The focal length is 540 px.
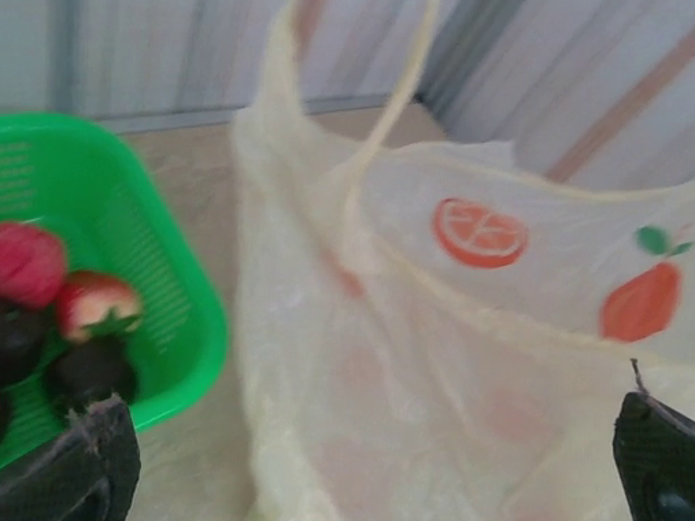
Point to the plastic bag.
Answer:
(385, 394)

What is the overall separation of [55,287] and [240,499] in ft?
0.705

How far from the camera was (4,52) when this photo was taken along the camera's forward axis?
479 mm

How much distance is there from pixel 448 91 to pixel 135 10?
515mm

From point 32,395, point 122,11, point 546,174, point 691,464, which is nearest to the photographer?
point 691,464

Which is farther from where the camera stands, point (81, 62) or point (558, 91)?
point (558, 91)

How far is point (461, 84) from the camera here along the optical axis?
850 millimetres

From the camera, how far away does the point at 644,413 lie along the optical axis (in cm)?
8.6

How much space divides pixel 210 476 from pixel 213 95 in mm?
446

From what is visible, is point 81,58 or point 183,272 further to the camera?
point 81,58

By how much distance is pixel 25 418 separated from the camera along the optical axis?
1.273 feet

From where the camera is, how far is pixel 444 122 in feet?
2.917

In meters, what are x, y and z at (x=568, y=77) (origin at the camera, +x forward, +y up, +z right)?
(0.721, 0.255, 0.307)

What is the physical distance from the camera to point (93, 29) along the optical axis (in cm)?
50.5

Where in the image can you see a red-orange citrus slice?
(479, 233)

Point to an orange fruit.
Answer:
(642, 303)

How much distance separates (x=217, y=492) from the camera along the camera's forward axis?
1.373ft

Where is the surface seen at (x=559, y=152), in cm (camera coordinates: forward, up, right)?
(75.9, 15.6, 30.9)

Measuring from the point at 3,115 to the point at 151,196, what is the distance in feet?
0.411

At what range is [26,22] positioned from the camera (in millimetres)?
467
